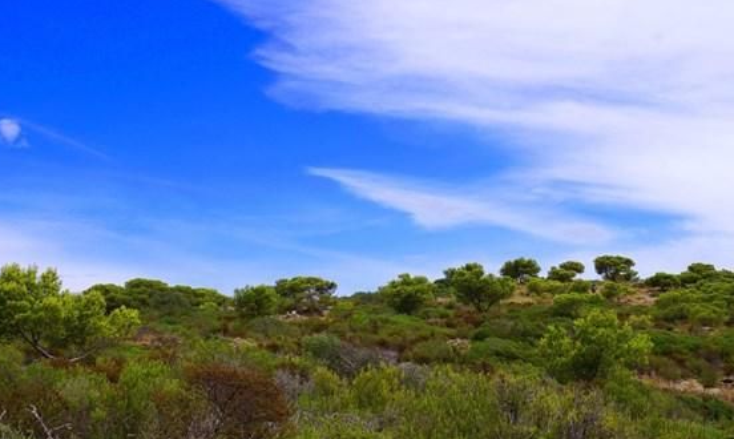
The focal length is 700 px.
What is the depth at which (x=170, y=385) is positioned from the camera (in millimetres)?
10593

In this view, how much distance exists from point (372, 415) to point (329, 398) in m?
2.36

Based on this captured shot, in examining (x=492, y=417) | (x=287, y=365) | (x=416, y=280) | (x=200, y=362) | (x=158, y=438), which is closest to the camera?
(x=158, y=438)

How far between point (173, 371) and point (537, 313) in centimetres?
2835

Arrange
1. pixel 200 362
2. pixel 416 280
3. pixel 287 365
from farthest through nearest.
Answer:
pixel 416 280
pixel 287 365
pixel 200 362

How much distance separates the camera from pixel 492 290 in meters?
44.8

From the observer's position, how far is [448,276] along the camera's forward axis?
206 feet

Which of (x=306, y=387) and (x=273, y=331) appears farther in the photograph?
(x=273, y=331)

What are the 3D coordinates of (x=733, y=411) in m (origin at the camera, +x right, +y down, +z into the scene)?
(10.72, 5.63, 20.36)

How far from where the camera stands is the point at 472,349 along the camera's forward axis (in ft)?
90.5

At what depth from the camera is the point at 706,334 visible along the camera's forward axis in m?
33.3

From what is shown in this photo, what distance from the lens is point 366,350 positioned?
2215 centimetres

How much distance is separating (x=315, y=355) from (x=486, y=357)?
24.1 feet

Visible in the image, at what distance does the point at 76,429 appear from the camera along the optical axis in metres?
8.96

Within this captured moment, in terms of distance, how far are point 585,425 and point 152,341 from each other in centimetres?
2161

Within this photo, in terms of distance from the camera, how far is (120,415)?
30.6 feet

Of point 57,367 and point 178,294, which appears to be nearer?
point 57,367

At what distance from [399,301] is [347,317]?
16.8 feet

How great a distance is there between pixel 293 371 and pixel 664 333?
69.9ft

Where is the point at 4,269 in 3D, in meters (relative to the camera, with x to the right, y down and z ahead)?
(-11.06, 1.53, 21.55)

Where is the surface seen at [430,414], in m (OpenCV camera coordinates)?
(0.92, 2.85, 10.22)

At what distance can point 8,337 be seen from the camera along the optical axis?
69.5ft

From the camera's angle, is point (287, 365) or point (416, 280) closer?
point (287, 365)
